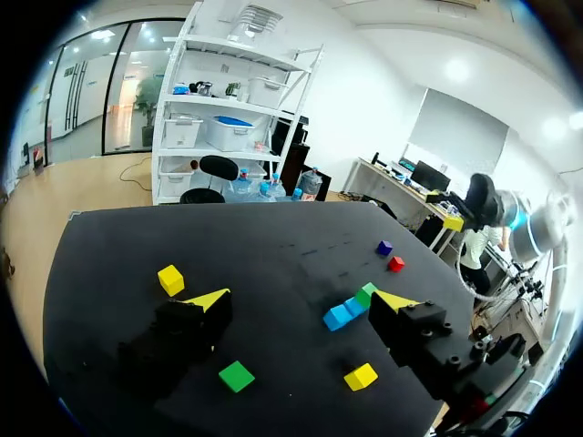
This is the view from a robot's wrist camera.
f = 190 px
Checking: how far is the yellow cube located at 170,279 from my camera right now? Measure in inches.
8.6
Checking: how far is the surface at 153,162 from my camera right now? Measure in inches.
41.9
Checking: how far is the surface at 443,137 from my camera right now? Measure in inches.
87.3
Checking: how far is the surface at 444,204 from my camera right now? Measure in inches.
82.3
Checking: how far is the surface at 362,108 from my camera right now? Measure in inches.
86.4
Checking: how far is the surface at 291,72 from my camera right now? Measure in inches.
62.3
